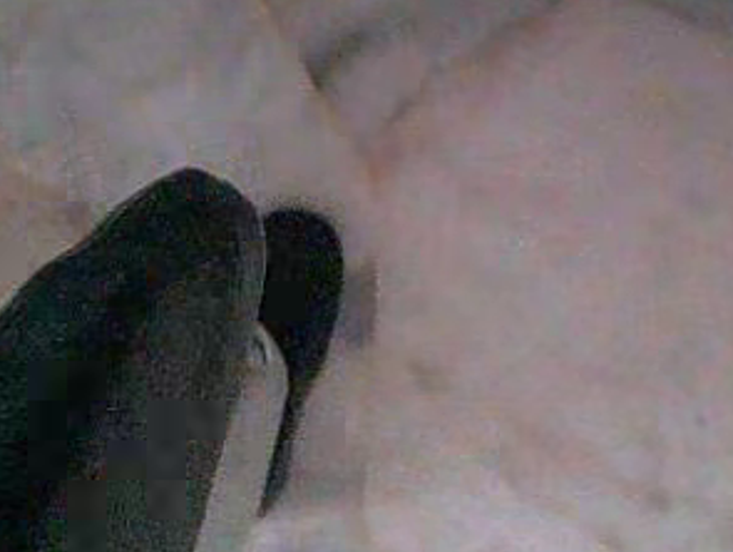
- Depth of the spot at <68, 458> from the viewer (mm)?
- 68 millimeters
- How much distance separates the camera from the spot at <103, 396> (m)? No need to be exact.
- 0.07 meters
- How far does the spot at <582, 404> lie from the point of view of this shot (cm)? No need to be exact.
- 66 centimeters
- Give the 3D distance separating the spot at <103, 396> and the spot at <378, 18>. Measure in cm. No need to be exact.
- 58 centimeters
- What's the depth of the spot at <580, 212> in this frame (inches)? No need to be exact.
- 25 inches
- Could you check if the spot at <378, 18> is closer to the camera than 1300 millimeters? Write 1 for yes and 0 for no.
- 1
